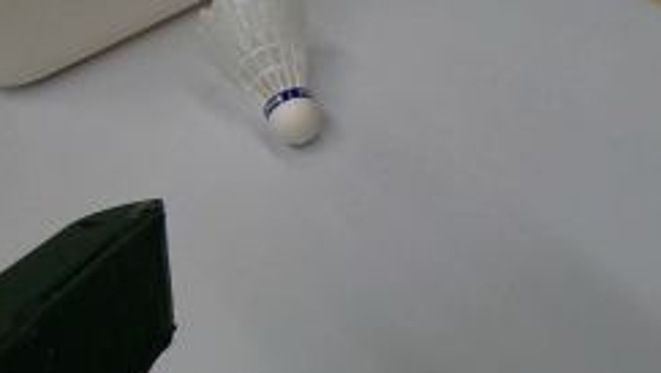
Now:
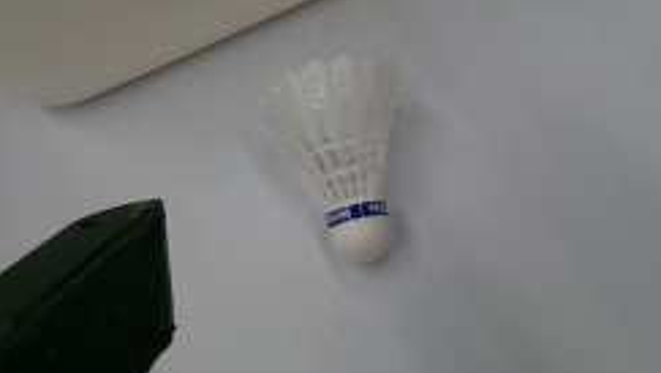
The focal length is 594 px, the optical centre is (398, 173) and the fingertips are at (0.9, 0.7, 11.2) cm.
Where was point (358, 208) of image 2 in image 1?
[288, 93]
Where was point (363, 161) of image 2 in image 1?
[288, 59]
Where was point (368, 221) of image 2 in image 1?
[298, 102]
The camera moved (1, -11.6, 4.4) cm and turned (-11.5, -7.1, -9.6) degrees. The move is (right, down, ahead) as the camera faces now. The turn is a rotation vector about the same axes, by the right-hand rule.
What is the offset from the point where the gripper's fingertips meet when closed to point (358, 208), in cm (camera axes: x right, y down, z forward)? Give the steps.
In image 1: (288, 93)
Lens distortion: small
Without the rotation = (288, 93) rotated by (11.5, 7.1, 9.6) degrees = (385, -43)
Parallax in y = -43 - 208 = -251 px
Pixels from centre = -43 - 173 = -216 px
Depth = (focal length × move down - pixels from centre × move ahead) / parallax = (594 × (-11.6) - (-216) × 4.4) / (-251) = (-6890.4 - (-950.4)) / (-251) = -5940 / (-251) = 23.7 cm
Right of the camera = (x - centre x) × depth / focal length = (358 - 398) × 23.7 / 594 = -1.6 cm
Down from the camera = (y - centre y) × depth / focal length = (208 - 173) × 23.7 / 594 = 1.4 cm
Offset = (right, down, depth) - fingertips = (-1.6, 1.4, 23.7) - (0.9, 0.7, 11.2) = (-2.5, 0.7, 12.5) cm
Between the fingers? no
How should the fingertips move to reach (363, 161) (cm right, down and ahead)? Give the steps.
In image 1: (288, 59)
Lens distortion: small
Without the rotation = (288, 59) rotated by (11.5, 7.1, 9.6) degrees = (390, -80)
Parallax in y = -80 - 161 = -241 px
Pixels from centre = -80 - 173 = -253 px
Depth = (focal length × move down - pixels from centre × move ahead) / parallax = (594 × (-11.6) - (-253) × 4.4) / (-241) = (-6890.4 - (-1113.2)) / (-241) = -5777.2 / (-241) = 24.0 cm
Right of the camera = (x - centre x) × depth / focal length = (363 - 398) × 24.0 / 594 = -1.4 cm
Down from the camera = (y - centre y) × depth / focal length = (161 - 173) × 24.0 / 594 = -0.5 cm
Offset = (right, down, depth) - fingertips = (-1.4, -0.5, 24.0) - (0.9, 0.7, 11.2) = (-2.3, -1.2, 12.8) cm
Between the fingers? no
